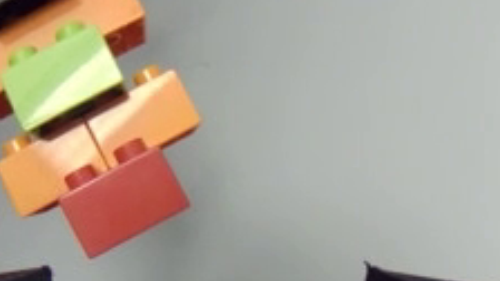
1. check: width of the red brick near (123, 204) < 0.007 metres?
no
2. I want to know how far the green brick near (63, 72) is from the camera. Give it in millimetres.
134 millimetres
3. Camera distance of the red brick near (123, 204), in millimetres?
134 millimetres
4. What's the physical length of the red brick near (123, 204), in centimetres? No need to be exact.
3 centimetres
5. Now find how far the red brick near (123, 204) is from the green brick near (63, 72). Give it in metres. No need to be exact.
0.04 metres
